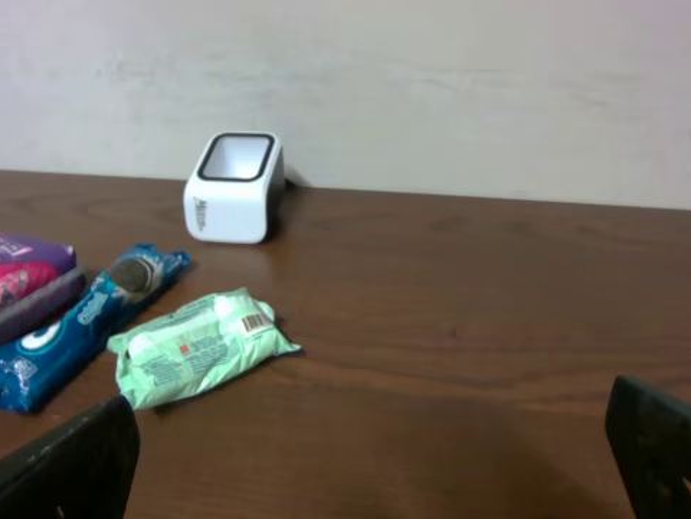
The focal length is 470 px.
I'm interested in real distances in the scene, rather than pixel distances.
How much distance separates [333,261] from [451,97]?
0.796 ft

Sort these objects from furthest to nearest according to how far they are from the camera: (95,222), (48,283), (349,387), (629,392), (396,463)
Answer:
(95,222)
(48,283)
(349,387)
(396,463)
(629,392)

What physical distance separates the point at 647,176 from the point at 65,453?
62.7 centimetres

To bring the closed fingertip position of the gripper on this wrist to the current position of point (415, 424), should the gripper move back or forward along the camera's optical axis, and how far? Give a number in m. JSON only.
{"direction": "forward", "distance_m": 0.202}

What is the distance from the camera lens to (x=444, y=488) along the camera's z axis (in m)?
0.26

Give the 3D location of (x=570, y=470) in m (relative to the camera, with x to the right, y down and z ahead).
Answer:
(0.131, 0.122, 0.265)

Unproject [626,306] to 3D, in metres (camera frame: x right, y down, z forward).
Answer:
(0.244, 0.040, 0.394)

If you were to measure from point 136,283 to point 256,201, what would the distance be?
14.0cm

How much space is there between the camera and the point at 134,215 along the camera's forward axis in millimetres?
567

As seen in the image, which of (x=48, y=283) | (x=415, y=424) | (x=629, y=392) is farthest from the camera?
(x=48, y=283)

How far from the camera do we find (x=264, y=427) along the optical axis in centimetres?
29.9

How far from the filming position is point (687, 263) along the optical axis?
45.1 centimetres

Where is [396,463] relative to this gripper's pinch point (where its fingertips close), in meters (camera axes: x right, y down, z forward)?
(0.027, 0.085, 0.178)

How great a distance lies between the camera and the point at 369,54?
529mm

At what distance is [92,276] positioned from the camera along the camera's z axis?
0.45m

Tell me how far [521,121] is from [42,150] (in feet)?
2.16

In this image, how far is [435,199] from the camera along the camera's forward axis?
1.931ft

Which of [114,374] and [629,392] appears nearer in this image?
[629,392]

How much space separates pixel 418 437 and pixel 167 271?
0.870ft

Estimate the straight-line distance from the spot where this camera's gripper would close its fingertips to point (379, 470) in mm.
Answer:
197

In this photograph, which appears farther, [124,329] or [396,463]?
[124,329]

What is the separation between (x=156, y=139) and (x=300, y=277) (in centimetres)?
33.7

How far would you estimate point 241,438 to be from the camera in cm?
29.2

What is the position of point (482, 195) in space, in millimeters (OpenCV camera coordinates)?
(175, -82, 589)

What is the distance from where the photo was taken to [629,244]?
483 mm

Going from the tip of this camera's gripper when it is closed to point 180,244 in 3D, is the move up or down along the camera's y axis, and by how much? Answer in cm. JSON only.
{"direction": "up", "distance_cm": 5.1}

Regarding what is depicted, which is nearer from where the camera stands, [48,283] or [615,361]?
[615,361]
